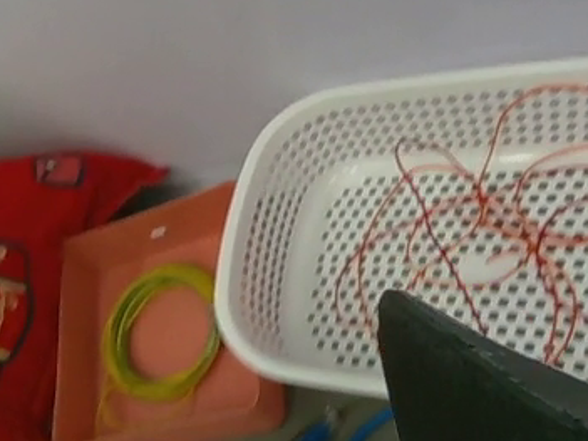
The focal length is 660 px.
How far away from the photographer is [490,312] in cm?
49.8

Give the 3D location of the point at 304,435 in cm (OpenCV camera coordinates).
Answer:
(0.6, 15.7, 48.9)

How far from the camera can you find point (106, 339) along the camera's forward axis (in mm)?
588

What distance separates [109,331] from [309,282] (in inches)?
7.53

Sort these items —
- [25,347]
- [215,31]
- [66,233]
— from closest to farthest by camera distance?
[215,31] < [25,347] < [66,233]

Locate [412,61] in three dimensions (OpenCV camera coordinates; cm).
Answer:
(8.8, -12.0, 51.0)

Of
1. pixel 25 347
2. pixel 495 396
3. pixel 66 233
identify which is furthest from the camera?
pixel 66 233

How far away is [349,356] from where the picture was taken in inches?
20.34

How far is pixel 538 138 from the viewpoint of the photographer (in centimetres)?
53.4

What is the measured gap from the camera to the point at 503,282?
50.5 centimetres

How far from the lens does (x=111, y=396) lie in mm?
571

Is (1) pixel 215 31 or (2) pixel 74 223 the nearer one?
(1) pixel 215 31

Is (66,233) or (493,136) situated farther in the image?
(66,233)

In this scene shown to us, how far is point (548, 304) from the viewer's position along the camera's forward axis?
1.596 feet

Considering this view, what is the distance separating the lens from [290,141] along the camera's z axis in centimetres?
55.9

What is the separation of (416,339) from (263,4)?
15.21 inches

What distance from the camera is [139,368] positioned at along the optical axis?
1.900 feet

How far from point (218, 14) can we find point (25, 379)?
335 mm

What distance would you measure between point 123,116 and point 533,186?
356 mm

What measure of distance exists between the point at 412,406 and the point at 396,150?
0.459 m

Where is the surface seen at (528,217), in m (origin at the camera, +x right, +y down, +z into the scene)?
(0.173, -0.003, 0.521)

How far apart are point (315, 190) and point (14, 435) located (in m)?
0.326

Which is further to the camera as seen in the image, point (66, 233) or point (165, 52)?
point (66, 233)
